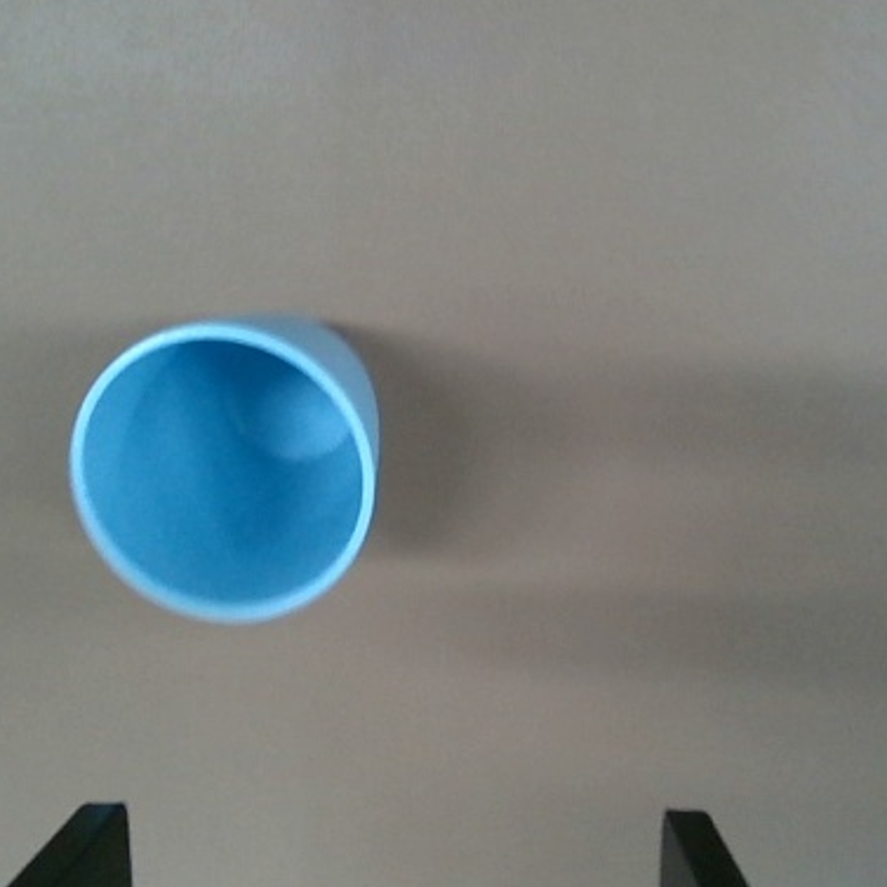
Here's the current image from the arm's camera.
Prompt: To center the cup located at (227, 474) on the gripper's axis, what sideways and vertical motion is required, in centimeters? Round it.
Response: Left: 7 centimeters / up: 5 centimeters.

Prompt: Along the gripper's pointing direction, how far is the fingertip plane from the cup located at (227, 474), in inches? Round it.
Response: 6 inches.

